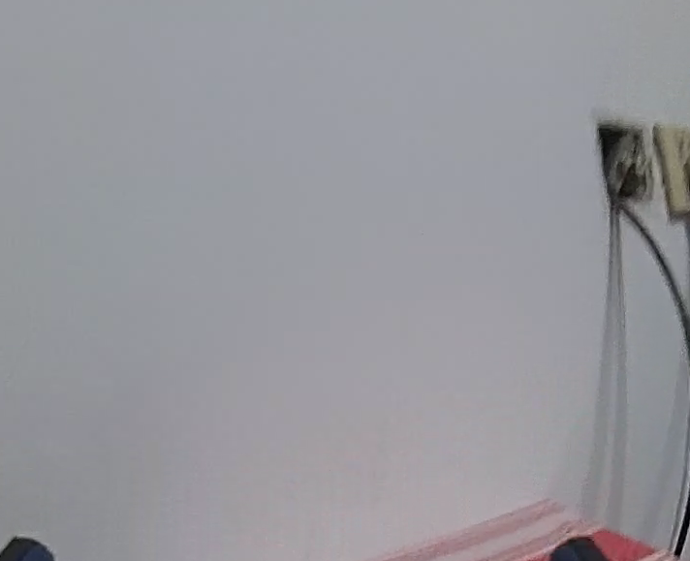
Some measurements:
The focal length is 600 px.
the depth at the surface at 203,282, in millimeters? 327 millimeters
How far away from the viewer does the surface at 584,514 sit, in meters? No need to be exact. 0.46 meters
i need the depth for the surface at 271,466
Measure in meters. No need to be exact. 0.34 meters
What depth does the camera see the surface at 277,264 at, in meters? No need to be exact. 0.35 meters
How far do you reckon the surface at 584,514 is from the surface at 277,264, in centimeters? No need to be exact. 34 centimeters
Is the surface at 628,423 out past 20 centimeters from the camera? yes
